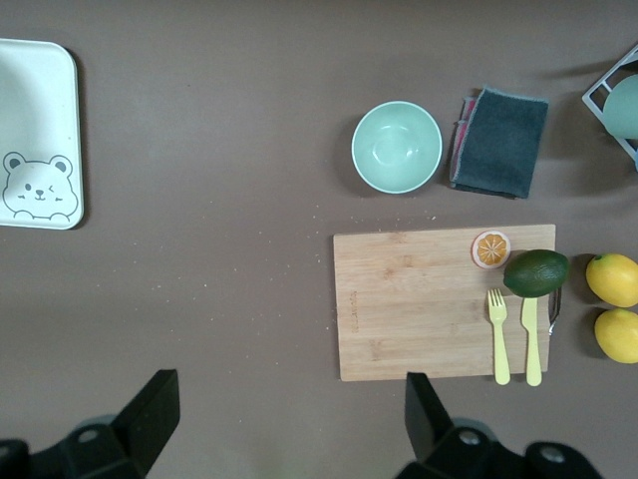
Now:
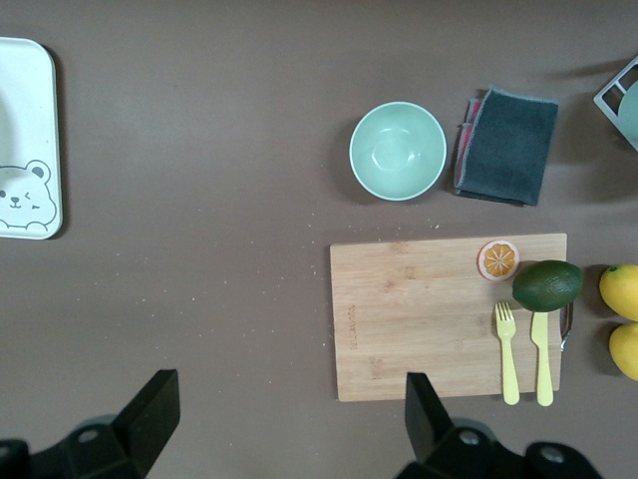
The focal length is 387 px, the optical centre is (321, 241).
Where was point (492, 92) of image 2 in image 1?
[486, 91]
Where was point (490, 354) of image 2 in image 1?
[483, 338]
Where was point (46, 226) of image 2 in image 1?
[68, 217]
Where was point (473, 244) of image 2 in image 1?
[467, 235]
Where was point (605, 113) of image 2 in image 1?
[593, 111]
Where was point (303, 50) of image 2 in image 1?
[308, 52]
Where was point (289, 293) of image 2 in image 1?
[295, 280]
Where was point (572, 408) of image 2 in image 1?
[560, 388]
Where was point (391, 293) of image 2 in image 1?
[390, 280]
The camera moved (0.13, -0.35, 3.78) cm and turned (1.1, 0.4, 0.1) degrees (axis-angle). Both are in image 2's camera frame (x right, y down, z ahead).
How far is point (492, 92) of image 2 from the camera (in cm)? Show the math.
Same point in image 1: (486, 91)
Lens distortion: small
Corrected for the turn = (486, 91) rotated by (-1.1, -0.4, -0.1) degrees = (481, 100)
Disparity in x = 481 - 492 = -11 px
Pixels from centre = 481 - 321 = 160 px
Depth = (focal length · move right - pixels from centre · move ahead) / disparity = (387 · 0.13 - 160 · 3.78) / (-11) = (50.31 - 604.8) / (-11) = -554.49 / (-11) = 50.4 cm
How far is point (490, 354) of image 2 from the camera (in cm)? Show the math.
Same point in image 1: (483, 338)
Lens distortion: small
Corrected for the turn = (483, 338) rotated by (-1.1, -0.4, -0.1) degrees = (481, 345)
Disparity in x = 481 - 490 = -9 px, too small to triangulate
Depth ≈ 55.7 cm
